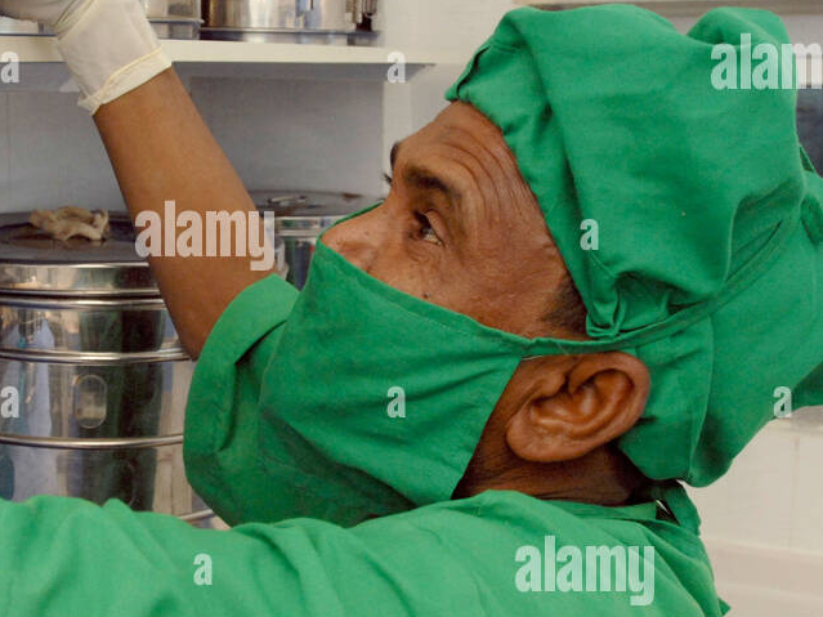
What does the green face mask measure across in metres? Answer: To fit around the green face mask, the fingers should spread 0.18 m.
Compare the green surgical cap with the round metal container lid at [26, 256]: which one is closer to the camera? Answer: Of the green surgical cap and the round metal container lid at [26, 256], the one in front from the camera's view is the green surgical cap.
